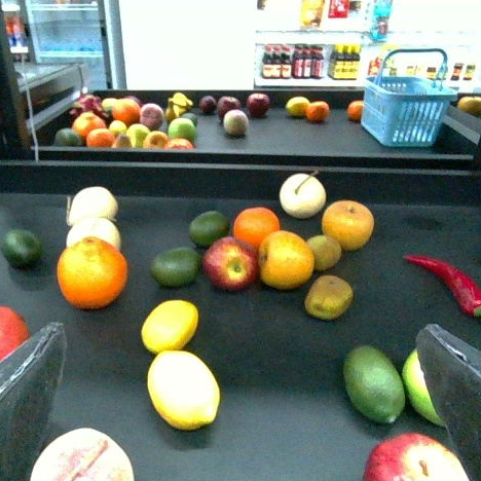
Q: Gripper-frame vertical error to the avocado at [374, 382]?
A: down by 11 inches
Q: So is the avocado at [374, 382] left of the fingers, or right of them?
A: right
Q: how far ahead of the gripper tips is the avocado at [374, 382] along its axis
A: around 9 inches
